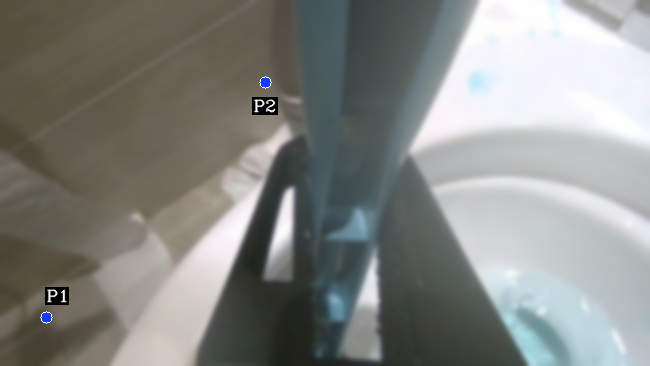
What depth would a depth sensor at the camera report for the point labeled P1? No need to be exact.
715 millimetres

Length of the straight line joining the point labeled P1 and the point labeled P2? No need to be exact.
540 millimetres

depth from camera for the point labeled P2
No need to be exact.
705 millimetres

